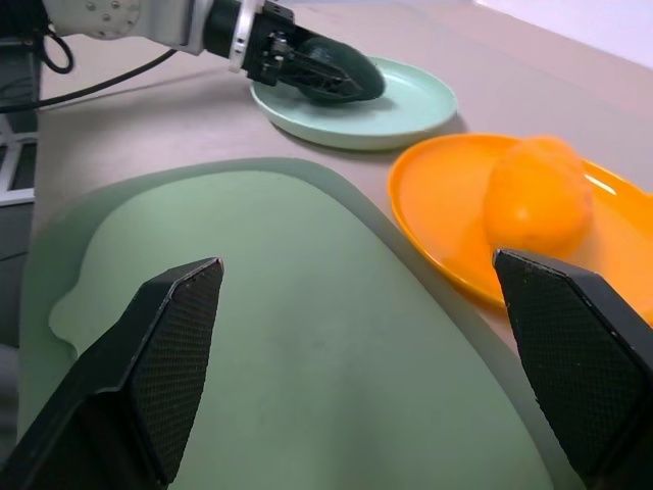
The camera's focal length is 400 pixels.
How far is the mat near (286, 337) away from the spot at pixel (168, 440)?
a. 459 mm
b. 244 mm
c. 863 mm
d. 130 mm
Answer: d.
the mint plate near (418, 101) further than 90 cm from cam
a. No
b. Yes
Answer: a.
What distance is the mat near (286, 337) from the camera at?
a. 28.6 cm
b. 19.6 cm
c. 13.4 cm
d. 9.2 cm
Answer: b.
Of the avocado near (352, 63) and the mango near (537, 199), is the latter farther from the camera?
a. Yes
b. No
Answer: b.
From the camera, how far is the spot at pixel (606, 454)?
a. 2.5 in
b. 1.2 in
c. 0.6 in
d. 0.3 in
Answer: a.
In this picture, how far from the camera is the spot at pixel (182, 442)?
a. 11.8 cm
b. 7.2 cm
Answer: b.
